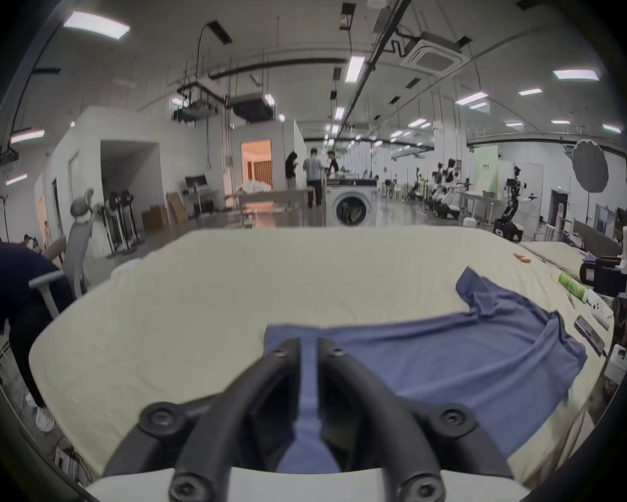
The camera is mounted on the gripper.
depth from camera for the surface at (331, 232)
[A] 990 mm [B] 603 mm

[A] 990 mm

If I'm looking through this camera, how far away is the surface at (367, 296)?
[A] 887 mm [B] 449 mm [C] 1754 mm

[B] 449 mm

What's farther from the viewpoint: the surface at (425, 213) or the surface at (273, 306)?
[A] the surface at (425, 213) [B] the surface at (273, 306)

[A] the surface at (425, 213)

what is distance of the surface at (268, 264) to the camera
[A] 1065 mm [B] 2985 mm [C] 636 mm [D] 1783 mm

[C] 636 mm

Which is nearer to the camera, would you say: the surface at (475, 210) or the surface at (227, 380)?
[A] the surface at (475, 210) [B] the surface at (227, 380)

[B] the surface at (227, 380)

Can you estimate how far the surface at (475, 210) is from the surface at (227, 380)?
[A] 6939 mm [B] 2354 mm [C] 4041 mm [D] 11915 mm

[A] 6939 mm

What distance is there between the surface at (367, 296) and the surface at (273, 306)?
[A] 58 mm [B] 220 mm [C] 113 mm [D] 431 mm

[B] 220 mm

